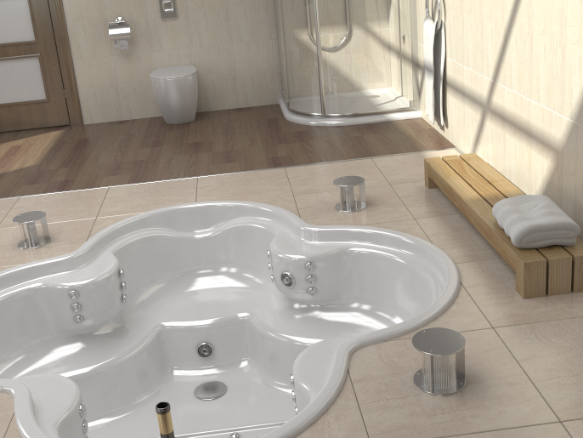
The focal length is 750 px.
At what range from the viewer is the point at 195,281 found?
12.5 ft

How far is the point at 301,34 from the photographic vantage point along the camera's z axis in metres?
5.01

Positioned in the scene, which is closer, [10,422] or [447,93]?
[10,422]

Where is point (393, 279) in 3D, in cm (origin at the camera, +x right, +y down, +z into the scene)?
(43, 25, 322)

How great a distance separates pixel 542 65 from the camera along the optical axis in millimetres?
3042

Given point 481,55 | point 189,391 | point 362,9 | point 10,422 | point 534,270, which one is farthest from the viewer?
point 362,9

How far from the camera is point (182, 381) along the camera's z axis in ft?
11.5

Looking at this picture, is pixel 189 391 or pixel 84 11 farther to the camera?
pixel 84 11

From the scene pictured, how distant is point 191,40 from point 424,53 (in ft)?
6.37

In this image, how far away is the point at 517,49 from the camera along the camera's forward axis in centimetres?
329

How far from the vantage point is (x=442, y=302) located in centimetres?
262

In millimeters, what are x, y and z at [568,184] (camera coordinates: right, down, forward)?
(1080, -134, 2954)

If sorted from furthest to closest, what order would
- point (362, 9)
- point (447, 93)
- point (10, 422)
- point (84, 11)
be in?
point (84, 11), point (362, 9), point (447, 93), point (10, 422)

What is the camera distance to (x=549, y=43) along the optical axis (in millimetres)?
2952

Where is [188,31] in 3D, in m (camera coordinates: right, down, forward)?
(-0.78, -1.42, 5.62)

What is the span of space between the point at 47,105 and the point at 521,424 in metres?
4.69

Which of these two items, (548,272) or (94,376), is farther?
(94,376)

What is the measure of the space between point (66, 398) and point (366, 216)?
5.33ft

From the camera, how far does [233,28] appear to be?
5.65m

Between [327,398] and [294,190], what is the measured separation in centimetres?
187

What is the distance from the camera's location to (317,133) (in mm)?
4934

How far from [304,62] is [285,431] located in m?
3.45

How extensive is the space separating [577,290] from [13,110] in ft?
14.8
